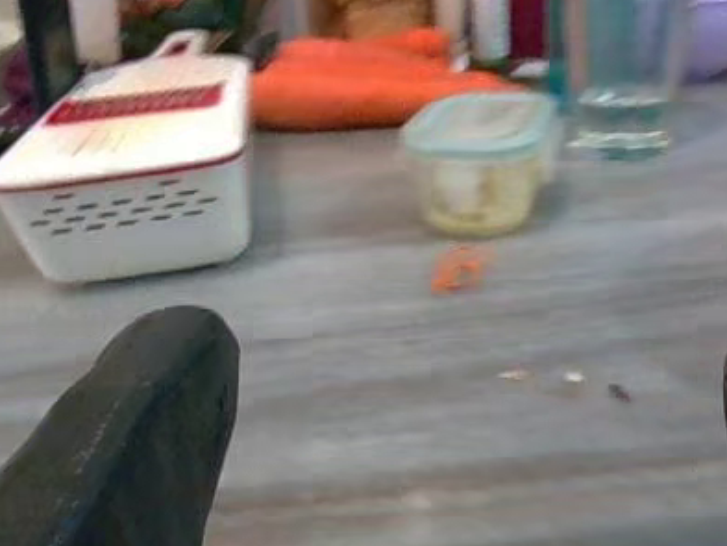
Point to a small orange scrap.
x=461, y=267
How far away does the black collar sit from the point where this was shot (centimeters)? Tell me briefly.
This image doesn't seem to have a black collar in it.
